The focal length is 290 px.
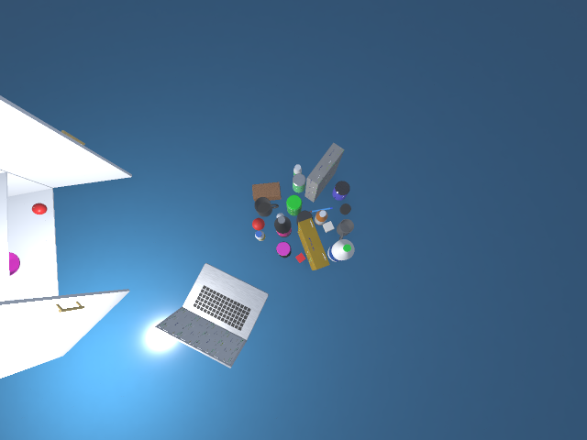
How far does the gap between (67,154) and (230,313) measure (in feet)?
3.255

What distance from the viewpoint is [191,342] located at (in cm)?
118.9

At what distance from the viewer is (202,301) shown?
1404 millimetres

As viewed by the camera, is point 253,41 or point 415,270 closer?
point 415,270

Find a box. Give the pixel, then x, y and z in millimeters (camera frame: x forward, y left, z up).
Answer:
[267, 191], at (1437, 131, 144)

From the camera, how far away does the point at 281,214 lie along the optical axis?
57.33 inches

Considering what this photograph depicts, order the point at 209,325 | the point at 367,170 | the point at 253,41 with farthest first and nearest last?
the point at 253,41
the point at 367,170
the point at 209,325

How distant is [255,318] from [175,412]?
553 millimetres

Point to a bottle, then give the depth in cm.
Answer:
(341,250), 118.0 cm

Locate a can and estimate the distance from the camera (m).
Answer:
(340, 190), 1.400 m

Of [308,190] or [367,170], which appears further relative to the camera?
[367,170]

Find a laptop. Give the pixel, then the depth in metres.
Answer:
(216, 315), 1.391 metres

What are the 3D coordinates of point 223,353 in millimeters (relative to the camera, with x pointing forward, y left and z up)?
(1210, 295, -562)

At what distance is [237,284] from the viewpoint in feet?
4.652

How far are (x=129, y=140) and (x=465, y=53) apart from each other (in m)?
1.959

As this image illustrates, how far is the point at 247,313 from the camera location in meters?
1.392

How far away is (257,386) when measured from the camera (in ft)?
4.413

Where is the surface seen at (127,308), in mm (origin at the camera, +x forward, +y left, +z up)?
(1412, 813, -435)

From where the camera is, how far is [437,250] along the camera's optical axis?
4.768 feet

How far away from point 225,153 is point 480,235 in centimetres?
139.4

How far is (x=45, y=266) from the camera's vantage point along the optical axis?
1.447 metres
